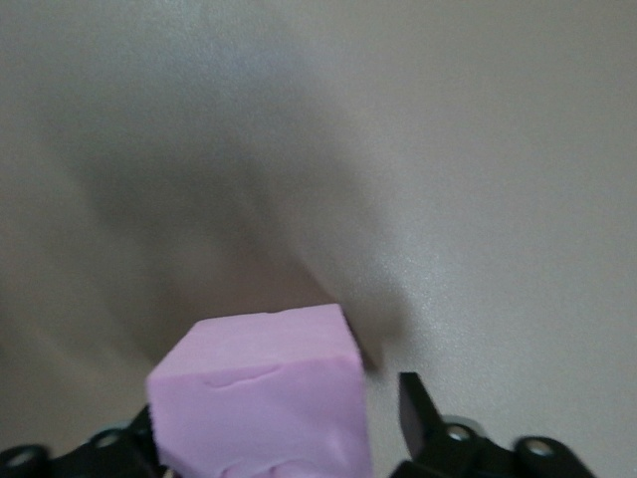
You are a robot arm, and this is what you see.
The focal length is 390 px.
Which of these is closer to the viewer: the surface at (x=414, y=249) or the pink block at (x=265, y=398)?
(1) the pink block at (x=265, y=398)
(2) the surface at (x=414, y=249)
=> (1)
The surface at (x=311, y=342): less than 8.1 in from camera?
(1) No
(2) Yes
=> (2)
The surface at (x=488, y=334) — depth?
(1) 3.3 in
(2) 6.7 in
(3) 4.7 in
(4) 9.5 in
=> (2)
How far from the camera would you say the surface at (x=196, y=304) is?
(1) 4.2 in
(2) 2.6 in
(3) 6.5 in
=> (3)
